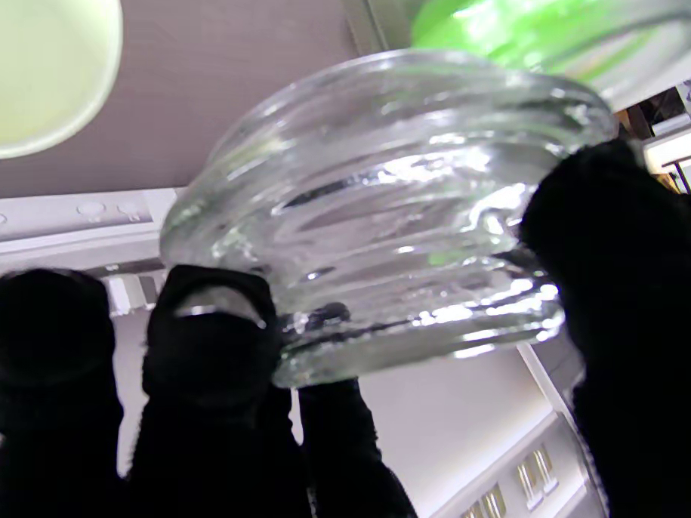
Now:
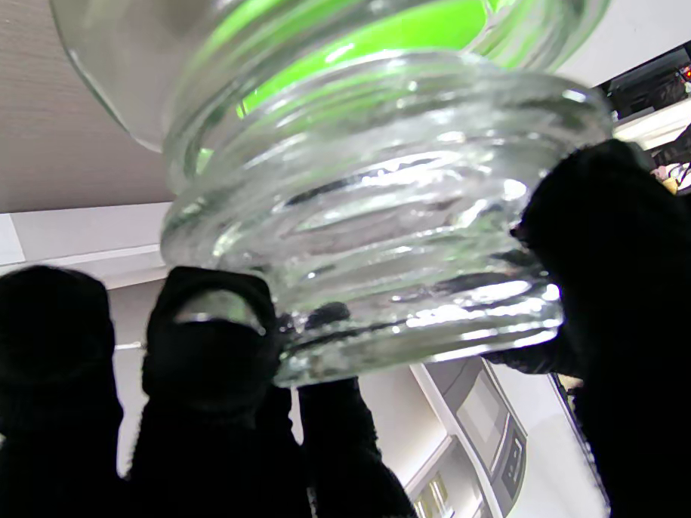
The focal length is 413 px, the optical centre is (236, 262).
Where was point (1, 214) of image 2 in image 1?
[170, 188]
